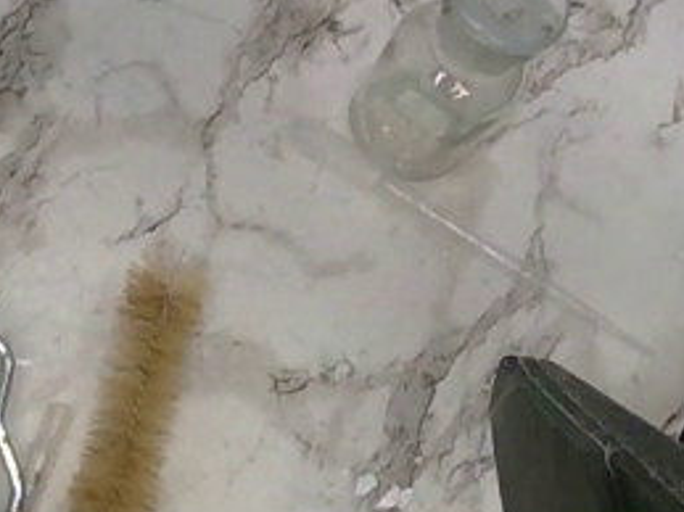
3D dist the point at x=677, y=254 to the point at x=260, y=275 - 16.3 centimeters
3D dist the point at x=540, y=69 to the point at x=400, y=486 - 17.4 centimeters
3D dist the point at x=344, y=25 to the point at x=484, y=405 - 14.9 centimeters
